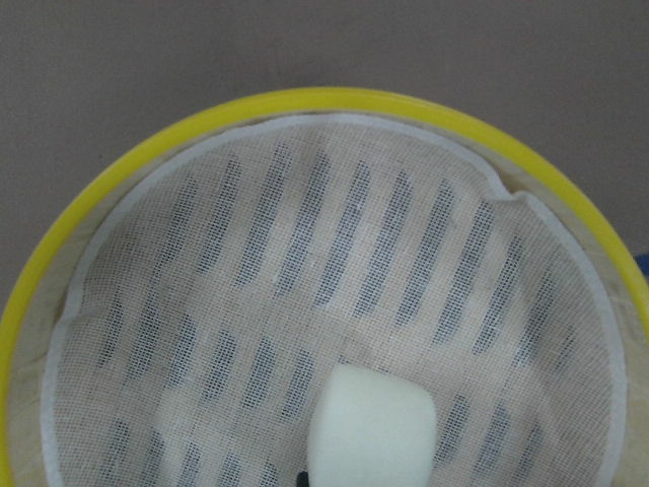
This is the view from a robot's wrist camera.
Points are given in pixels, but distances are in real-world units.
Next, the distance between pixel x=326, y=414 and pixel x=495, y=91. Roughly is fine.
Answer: It's about 15 cm.
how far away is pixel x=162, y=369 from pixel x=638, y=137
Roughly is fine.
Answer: They're about 22 cm apart.
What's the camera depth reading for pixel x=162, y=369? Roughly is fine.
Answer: Approximately 19 cm.
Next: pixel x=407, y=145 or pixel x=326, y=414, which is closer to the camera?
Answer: Going with pixel x=326, y=414.
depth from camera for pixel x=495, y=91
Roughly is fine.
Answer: The depth is 20 cm.
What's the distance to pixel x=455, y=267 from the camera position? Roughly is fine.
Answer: 18 cm.
